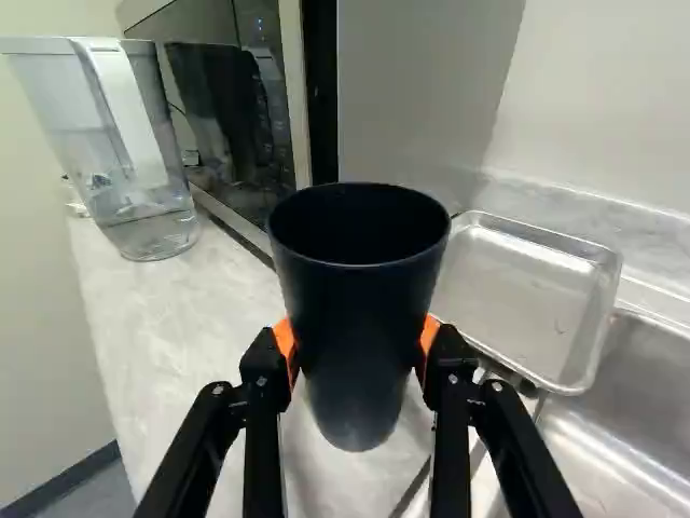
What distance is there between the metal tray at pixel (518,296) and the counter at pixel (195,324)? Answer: roughly 38.2 cm
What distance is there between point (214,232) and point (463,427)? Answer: roughly 47.0 cm
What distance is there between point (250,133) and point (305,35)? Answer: roughly 11.8 cm
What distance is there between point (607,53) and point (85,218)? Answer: roughly 90.3 cm
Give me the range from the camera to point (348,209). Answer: roughly 13.8 cm
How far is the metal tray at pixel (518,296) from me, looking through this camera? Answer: roughly 32.0 cm
